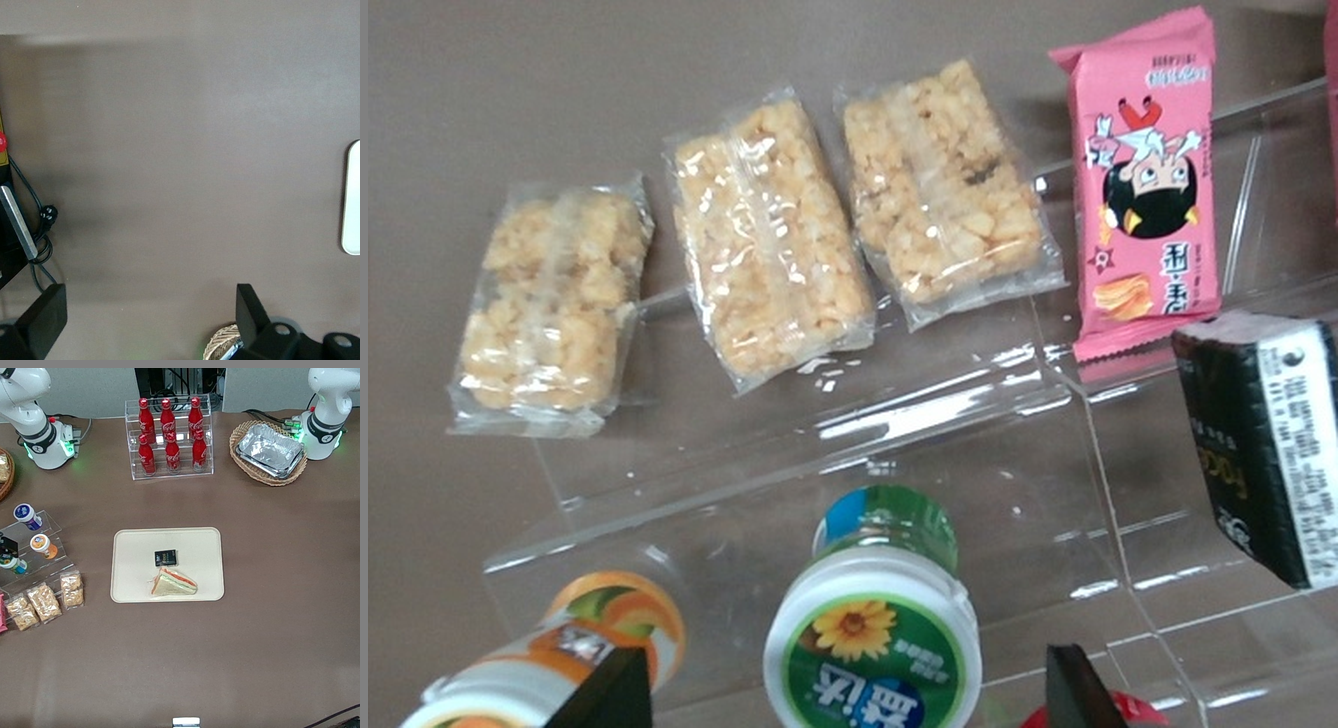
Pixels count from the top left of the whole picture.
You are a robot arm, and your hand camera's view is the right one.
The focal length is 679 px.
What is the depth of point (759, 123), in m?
0.28
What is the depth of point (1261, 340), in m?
0.18
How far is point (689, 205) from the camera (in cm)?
28.8
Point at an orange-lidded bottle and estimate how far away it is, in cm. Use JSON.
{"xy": [526, 689], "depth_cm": 17.5}
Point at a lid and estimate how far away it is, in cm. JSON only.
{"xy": [840, 704], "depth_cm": 16.7}
